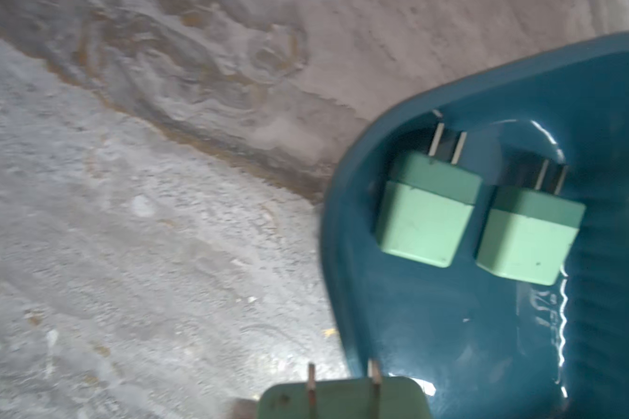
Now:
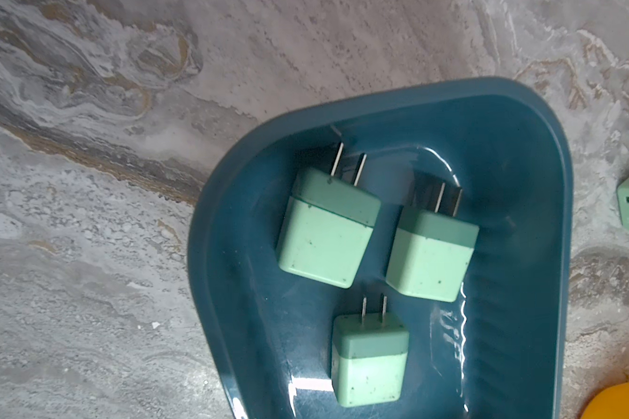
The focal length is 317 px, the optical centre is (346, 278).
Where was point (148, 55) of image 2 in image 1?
[263, 53]
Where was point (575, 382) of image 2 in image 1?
out of view
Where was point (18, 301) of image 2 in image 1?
[147, 271]
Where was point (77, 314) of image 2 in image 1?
[190, 284]
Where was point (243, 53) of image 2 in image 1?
[345, 47]
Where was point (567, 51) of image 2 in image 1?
out of view
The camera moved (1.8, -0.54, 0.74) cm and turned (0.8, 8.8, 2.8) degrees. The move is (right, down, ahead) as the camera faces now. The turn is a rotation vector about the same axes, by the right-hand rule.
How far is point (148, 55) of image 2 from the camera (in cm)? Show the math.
Same point in image 1: (263, 53)
Lens distortion: small, but non-square pixels can throw off triangulation
Depth ≈ 13.4 cm
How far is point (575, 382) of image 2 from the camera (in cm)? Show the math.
Same point in image 1: out of view, so can't triangulate
Depth ≈ 28.9 cm
